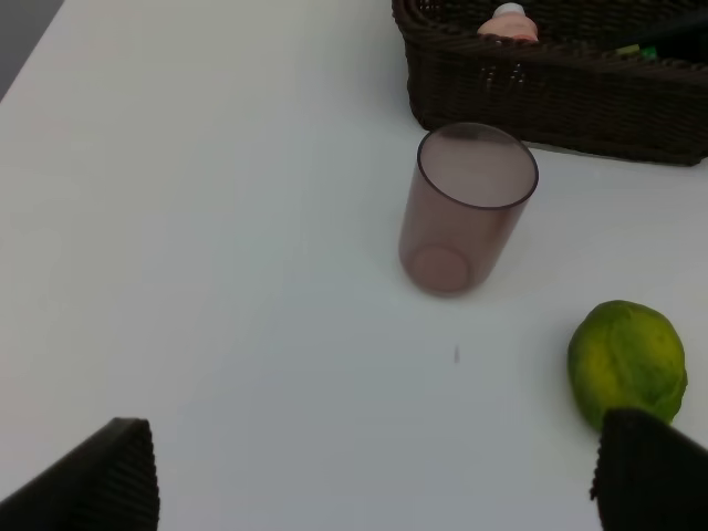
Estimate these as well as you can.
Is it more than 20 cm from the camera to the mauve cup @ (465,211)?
Yes
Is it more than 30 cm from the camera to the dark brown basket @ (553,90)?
Yes
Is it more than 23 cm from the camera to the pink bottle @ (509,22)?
Yes
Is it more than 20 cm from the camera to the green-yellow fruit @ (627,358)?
Yes
